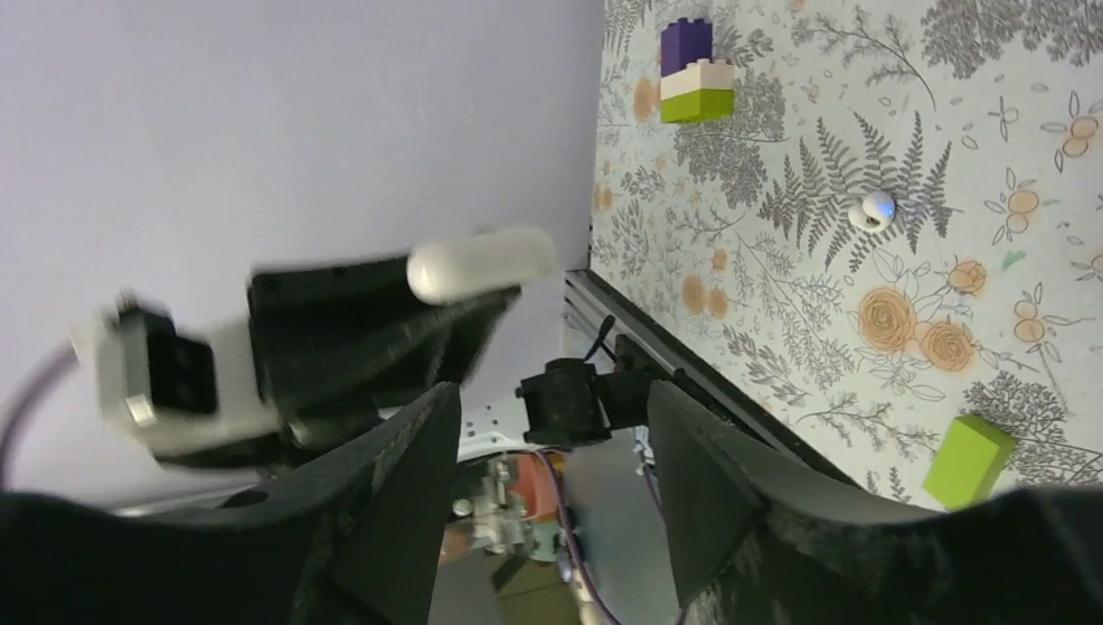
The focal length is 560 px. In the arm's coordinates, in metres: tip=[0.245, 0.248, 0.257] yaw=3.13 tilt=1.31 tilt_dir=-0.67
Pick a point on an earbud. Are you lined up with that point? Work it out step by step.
Earbud: at (870, 215)
Spot straight below the gripper: right of the picture
Offset right in the picture ~ -0.127 m
Offset up in the picture ~ 0.033 m
Picture right, in the arm's axes = (cos(yaw), sin(yaw)) = (cos(3.13), sin(3.13)) = (-1.000, 0.012)
Picture up, in the arm's axes = (-sin(yaw), cos(yaw)) = (-0.012, -1.000)
Move = offset right * picture right + offset up * picture up = -0.127 * (-1.000, 0.012) + 0.033 * (-0.012, -1.000) = (0.127, -0.035) m
Goal = tip + move = (0.245, 0.248) + (0.127, -0.035) = (0.372, 0.213) m
Distance to move = sqrt(0.127**2 + (-0.035)**2) = 0.132 m
Lined up (within 0.02 m)? 0.132 >= 0.02, so no
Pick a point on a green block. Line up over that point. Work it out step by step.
Green block: at (974, 452)
Spot straight below the gripper: right of the picture
Offset right in the picture ~ -0.047 m
Offset up in the picture ~ -0.083 m
Picture right, in the arm's axes = (cos(yaw), sin(yaw)) = (cos(3.13), sin(3.13)) = (-1.000, 0.012)
Picture up, in the arm's axes = (-sin(yaw), cos(yaw)) = (-0.012, -1.000)
Move = offset right * picture right + offset up * picture up = -0.047 * (-1.000, 0.012) + (-0.083) * (-0.012, -1.000) = (0.048, 0.082) m
Goal = tip + move = (0.245, 0.248) + (0.048, 0.082) = (0.293, 0.330) m
Distance to move = sqrt(0.048**2 + 0.082**2) = 0.095 m
Lined up already (within 0.02 m)? 0.095 >= 0.02, so no
